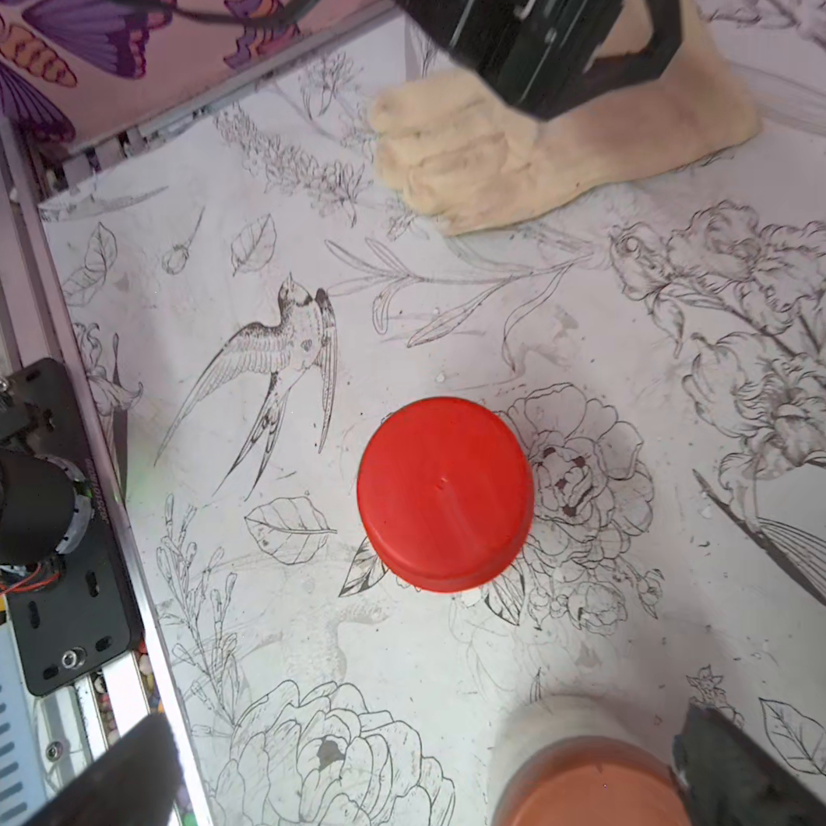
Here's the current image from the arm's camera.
1. Find: distance between gripper tips and the round red lid seen at (443,471). Tell me briefly.
About 108 mm from the round red lid seen at (443,471).
2. By how much should the gripper move forward to bring its tips level with the beige cloth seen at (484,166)? Answer in a sentence.
It's 340 mm.
3. Does reaching the beige cloth mean moving the hand left or right? Tell me briefly.
Going by the photo, right.
4. how far is the beige cloth off the gripper line vertically in the hand cam
Tell me briefly.
Estimate: 86 mm up.
